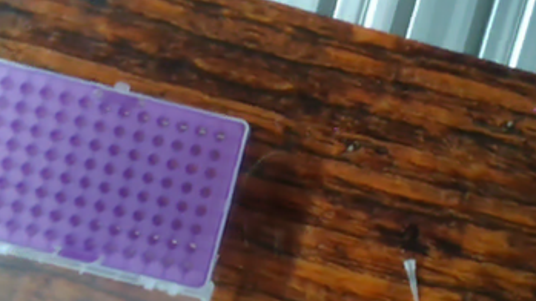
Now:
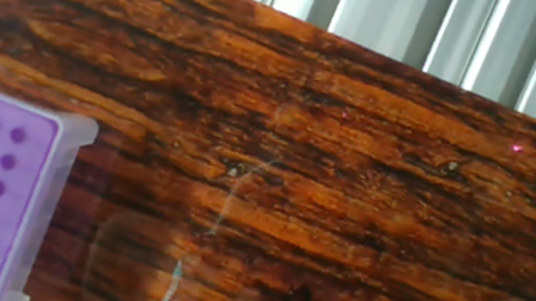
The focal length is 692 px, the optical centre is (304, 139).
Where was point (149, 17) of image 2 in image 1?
[277, 45]
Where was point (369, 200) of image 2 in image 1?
[452, 156]
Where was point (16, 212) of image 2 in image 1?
[224, 188]
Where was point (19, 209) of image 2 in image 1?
[225, 186]
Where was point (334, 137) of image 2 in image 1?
[420, 114]
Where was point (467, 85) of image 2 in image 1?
[512, 63]
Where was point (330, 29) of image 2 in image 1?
[408, 36]
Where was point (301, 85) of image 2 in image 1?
[392, 79]
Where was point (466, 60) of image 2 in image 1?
[509, 45]
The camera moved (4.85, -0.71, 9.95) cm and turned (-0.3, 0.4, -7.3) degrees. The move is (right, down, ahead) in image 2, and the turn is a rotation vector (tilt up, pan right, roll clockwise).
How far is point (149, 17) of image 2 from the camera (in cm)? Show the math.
Match in image 1: (277, 45)
Lens distortion: small
Without the rotation = (277, 45) rotated by (0.3, -0.4, 7.3) degrees = (285, 38)
Parallax in x = 285 - 149 = 136 px
Pixels from centre = 285 - 304 = -19 px
Depth = (focal length · move right - pixels from centre · move ahead) / parallax = (692 · 4.85 - (-19) · 9.95) / 136 = (3356.2 - (-189.05)) / 136 = 3545.25 / 136 = 26.1 cm
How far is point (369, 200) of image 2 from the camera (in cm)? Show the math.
Match in image 1: (452, 156)
Lens distortion: small
Without the rotation = (452, 156) rotated by (0.3, -0.4, 7.3) degrees = (444, 171)
Parallax in x = 444 - 369 = 75 px
Pixels from centre = 444 - 304 = 140 px
Depth = (focal length · move right - pixels from centre · move ahead) / parallax = (692 · 4.85 - 140 · 9.95) / 75 = (3356.2 - 1393) / 75 = 1963.2 / 75 = 26.2 cm
